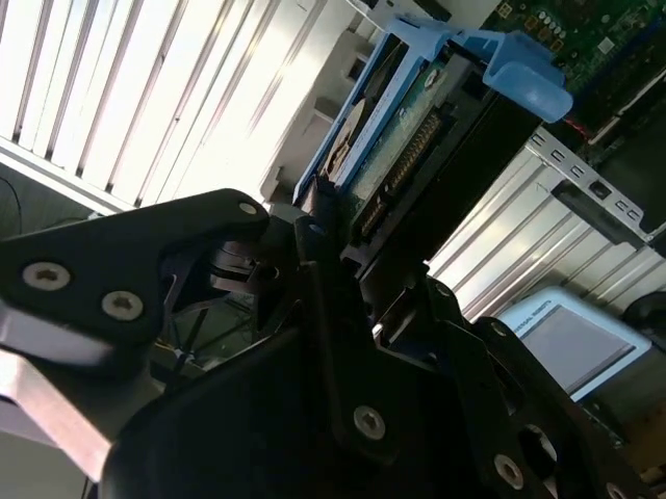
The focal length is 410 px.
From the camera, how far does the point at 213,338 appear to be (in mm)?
1692

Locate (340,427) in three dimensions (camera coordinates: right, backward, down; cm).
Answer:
(0.1, -6.2, 2.7)

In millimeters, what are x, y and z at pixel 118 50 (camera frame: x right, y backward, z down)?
(-235, -450, -218)

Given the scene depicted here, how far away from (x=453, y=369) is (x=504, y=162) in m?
0.06

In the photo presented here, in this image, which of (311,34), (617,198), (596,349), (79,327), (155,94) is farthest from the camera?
(596,349)

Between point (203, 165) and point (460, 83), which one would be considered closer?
point (460, 83)

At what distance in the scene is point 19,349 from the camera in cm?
6.3

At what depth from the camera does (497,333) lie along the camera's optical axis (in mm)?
118

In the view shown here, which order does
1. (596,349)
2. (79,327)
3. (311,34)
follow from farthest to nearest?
(596,349)
(311,34)
(79,327)

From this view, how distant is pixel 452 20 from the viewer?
28.4 centimetres

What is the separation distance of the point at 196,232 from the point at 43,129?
0.54 meters

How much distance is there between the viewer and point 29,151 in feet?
1.69

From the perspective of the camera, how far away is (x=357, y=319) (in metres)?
0.09

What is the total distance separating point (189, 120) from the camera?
48.8 centimetres

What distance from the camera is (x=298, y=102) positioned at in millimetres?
472

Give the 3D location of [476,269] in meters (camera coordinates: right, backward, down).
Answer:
(0.205, -0.583, 0.031)

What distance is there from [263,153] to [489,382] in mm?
456

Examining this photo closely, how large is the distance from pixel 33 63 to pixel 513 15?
0.52m

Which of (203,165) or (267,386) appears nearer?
(267,386)

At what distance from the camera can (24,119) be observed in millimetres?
496

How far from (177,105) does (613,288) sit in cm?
63.9

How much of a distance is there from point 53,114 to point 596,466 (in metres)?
0.60
